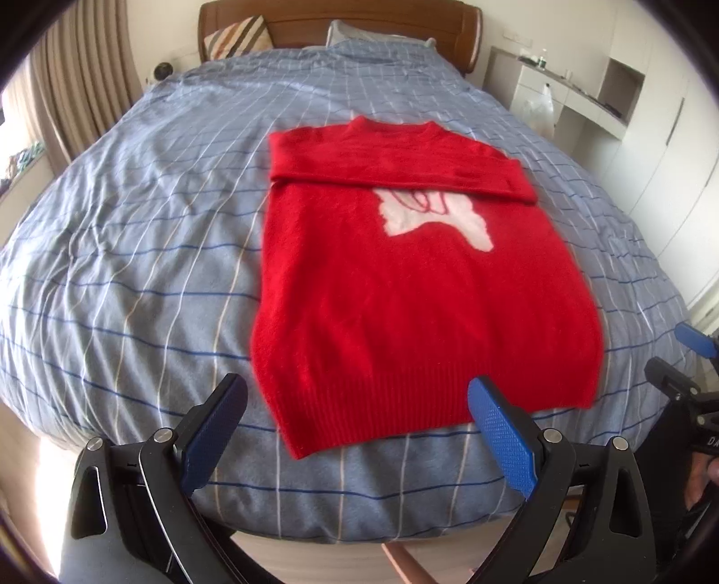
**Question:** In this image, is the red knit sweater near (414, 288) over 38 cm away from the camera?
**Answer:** No.

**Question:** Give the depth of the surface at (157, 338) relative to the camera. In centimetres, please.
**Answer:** 18.4 cm.

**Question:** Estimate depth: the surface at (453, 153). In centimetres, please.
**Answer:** 37.1 cm.

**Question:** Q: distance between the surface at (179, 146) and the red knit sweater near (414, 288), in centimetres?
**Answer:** 47.7 cm.

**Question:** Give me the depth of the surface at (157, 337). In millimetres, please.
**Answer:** 185 mm.

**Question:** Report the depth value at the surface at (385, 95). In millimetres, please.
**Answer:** 588 mm.

